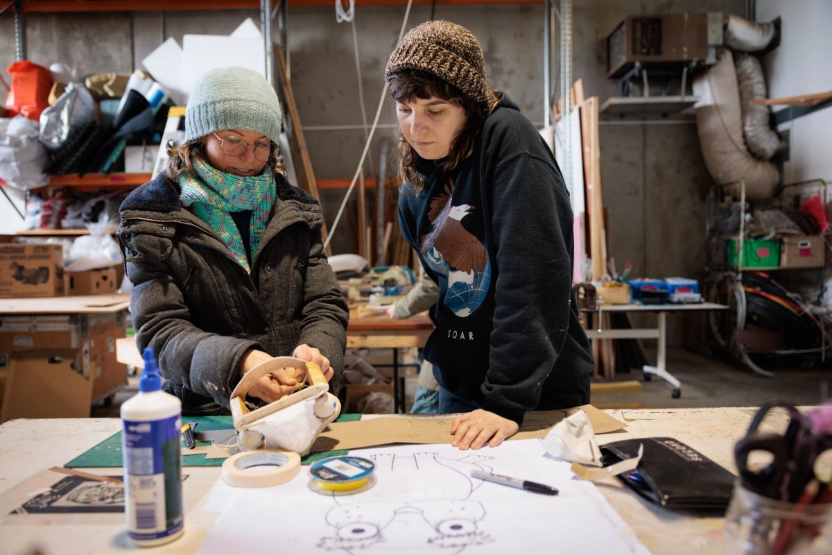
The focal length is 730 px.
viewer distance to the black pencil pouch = 1.0 m
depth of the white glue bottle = 0.8 m
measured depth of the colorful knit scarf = 1.4 m
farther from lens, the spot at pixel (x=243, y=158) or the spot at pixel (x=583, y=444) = The spot at pixel (x=243, y=158)
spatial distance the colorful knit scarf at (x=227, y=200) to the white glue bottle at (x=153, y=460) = 0.6 m
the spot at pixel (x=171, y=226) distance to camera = 1.3 m
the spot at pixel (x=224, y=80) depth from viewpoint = 1.3 m
